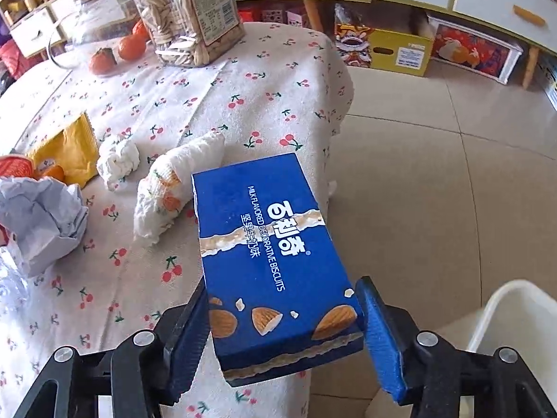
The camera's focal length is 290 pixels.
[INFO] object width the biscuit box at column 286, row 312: 0.053 m
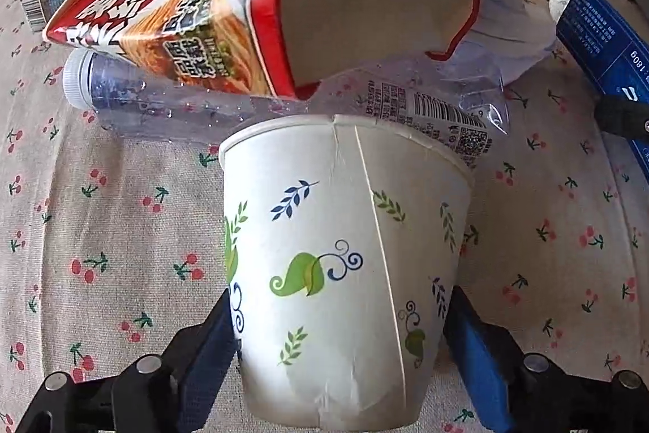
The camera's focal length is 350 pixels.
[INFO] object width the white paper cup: 0.065 m
